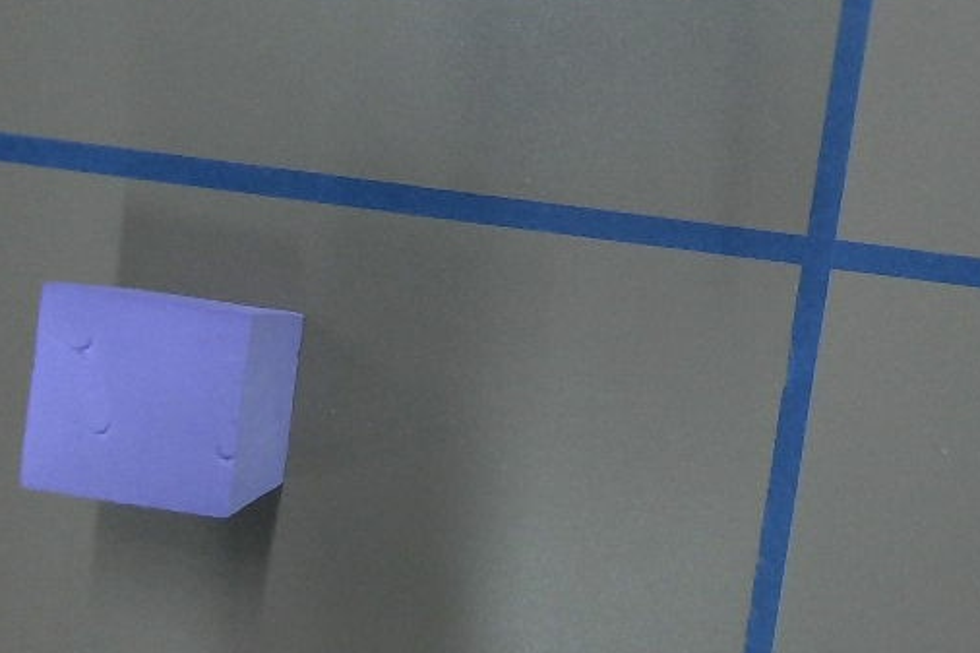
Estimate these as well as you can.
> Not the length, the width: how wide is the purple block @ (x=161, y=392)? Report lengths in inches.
Probably around 3.1 in.
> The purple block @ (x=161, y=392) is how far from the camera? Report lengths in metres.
It's roughly 0.255 m from the lens.
